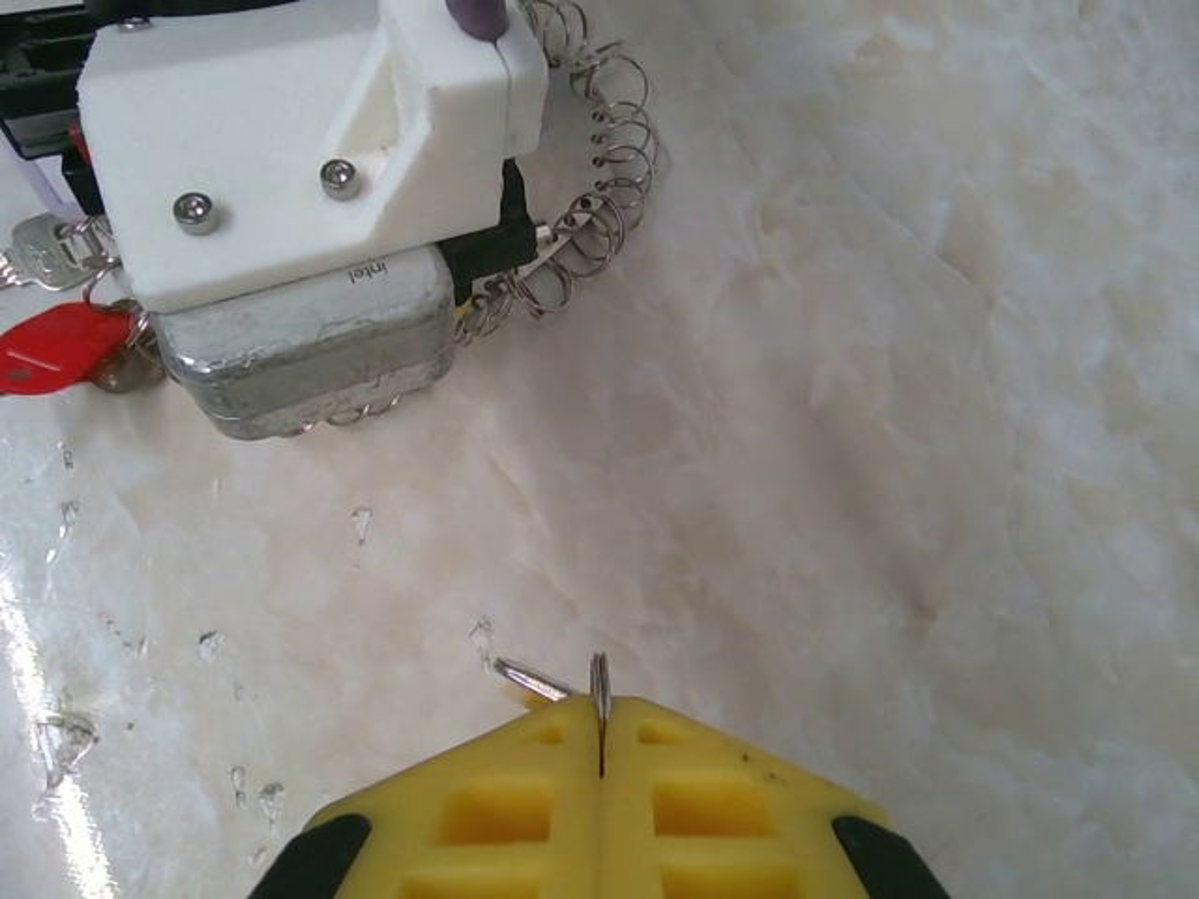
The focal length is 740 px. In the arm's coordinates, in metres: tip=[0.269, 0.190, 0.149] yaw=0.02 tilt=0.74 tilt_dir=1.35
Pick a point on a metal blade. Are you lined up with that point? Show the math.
Metal blade: at (532, 678)
Where the gripper would land if lowered vertically: (505, 691)
Offset right in the picture: about 0.008 m
Offset up in the picture: about 0.003 m
Picture right, in the arm's axes = (cos(yaw), sin(yaw)) = (cos(0.02), sin(0.02)) = (1.000, 0.020)
Picture up, in the arm's axes = (-sin(yaw), cos(yaw)) = (-0.020, 1.000)
Move = offset right * picture right + offset up * picture up = 0.008 * (1.000, 0.020) + 0.003 * (-0.020, 1.000) = (0.008, 0.003) m
Target = tip + move = (0.269, 0.190) + (0.008, 0.003) = (0.277, 0.193) m
Length of the move = sqrt(0.008^2 + 0.003^2) = 0.009 m
Lined up (within 0.02 m)? 0.009 < 0.02, so yes
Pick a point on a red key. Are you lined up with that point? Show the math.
Red key: at (57, 347)
Where the gripper would land if lowered vertically: (505, 691)
Offset right in the picture: about -0.127 m
Offset up in the picture: about 0.092 m
Picture right, in the arm's axes = (cos(yaw), sin(yaw)) = (cos(0.02), sin(0.02)) = (1.000, 0.020)
Picture up, in the arm's axes = (-sin(yaw), cos(yaw)) = (-0.020, 1.000)
Move = offset right * picture right + offset up * picture up = -0.127 * (1.000, 0.020) + 0.092 * (-0.020, 1.000) = (-0.129, 0.089) m
Target = tip + move = (0.269, 0.190) + (-0.129, 0.089) = (0.140, 0.279) m
Length of the move = sqrt((-0.129)^2 + 0.089^2) = 0.157 m
Lined up (within 0.02 m)? 0.157 >= 0.02, so no
